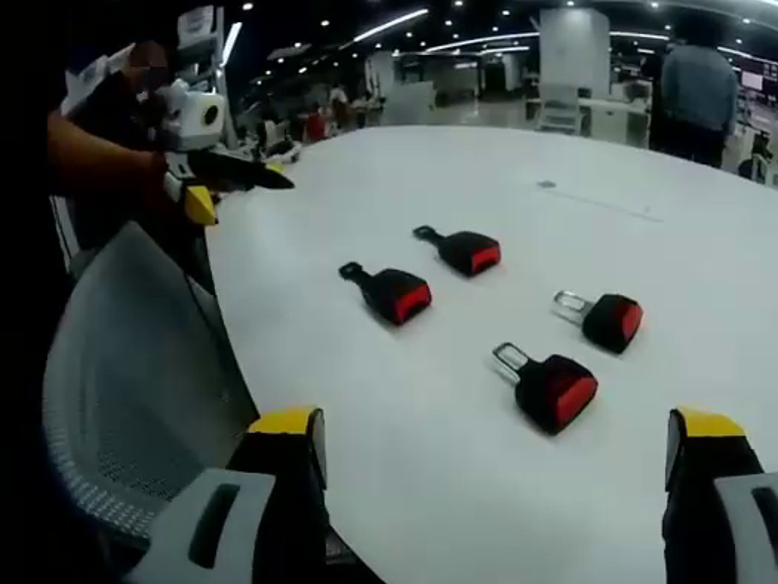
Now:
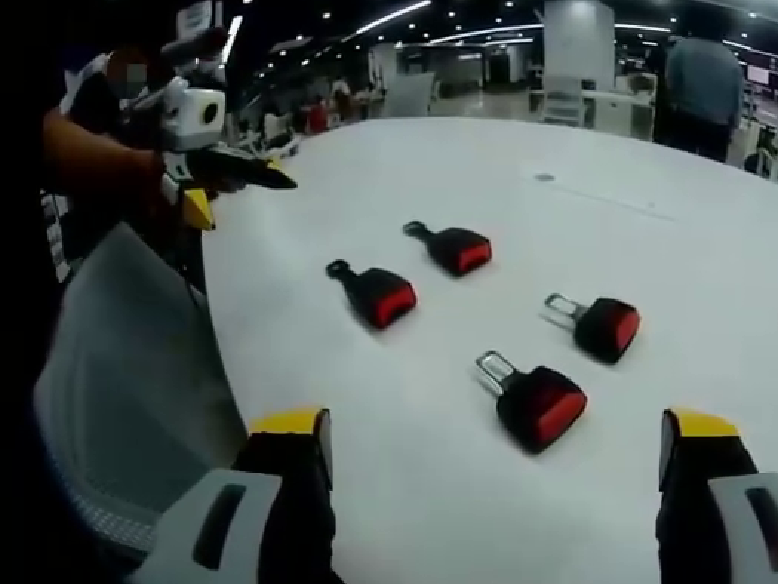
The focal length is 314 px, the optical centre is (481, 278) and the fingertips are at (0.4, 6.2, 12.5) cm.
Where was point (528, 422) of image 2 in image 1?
[545, 405]
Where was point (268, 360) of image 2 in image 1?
[285, 356]
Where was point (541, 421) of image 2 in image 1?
[558, 404]
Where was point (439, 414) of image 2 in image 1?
[458, 402]
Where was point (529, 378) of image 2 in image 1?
[544, 366]
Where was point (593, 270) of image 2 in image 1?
[596, 270]
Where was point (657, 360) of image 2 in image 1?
[660, 351]
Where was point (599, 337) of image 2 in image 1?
[605, 330]
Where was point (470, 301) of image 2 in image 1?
[483, 299]
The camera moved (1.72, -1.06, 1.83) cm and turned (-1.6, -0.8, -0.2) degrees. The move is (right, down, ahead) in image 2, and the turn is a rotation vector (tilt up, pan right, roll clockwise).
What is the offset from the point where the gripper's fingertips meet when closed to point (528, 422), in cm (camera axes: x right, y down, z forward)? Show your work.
In image 1: (545, 405)
Lens distortion: too large to triangulate
Depth ≈ 18.4 cm
Right of the camera ≈ 3.0 cm
Down from the camera ≈ 9.2 cm
From the fingertips = (right, down, depth) - fingertips = (3.0, 9.2, 18.4) - (0.4, 6.2, 12.5) = (2.6, 3.0, 5.9) cm
Between the fingers? no
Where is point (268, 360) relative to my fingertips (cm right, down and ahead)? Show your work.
In image 1: (285, 356)
Lens distortion: too large to triangulate
Depth ≈ 26.1 cm
Right of the camera ≈ -22.0 cm
Down from the camera ≈ 8.5 cm
From the fingertips = (right, down, depth) - fingertips = (-22.0, 8.5, 26.1) - (0.4, 6.2, 12.5) = (-22.4, 2.3, 13.6) cm
Between the fingers? no
